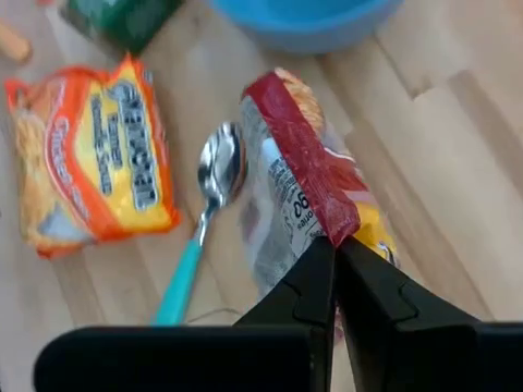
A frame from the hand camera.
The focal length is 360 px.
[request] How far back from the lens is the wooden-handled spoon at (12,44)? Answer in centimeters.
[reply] 30.0 cm, roughly.
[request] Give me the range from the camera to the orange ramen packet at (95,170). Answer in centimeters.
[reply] I'd estimate 23.3 cm.
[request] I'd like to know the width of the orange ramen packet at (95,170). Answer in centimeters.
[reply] Roughly 9.7 cm.
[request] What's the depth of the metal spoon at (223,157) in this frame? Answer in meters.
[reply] Roughly 0.243 m.
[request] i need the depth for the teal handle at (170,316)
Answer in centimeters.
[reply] It's about 23.9 cm away.
